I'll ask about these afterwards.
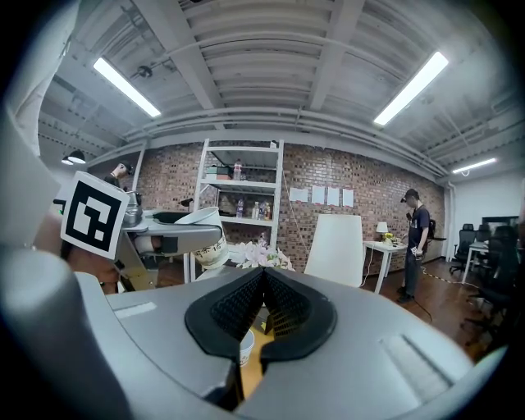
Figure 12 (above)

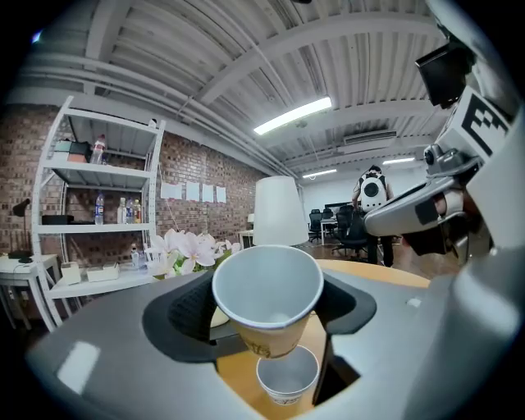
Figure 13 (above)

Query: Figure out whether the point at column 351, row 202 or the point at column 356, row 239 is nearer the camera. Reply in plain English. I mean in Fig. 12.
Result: I'd say the point at column 356, row 239.
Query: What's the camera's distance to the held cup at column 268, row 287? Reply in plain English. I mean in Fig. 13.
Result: Depth: 0.11 meters.
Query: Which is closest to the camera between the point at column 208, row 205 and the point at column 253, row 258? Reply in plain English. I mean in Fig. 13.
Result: The point at column 253, row 258 is closer to the camera.
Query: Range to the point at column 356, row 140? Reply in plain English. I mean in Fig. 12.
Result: I'd say 1.91 meters.
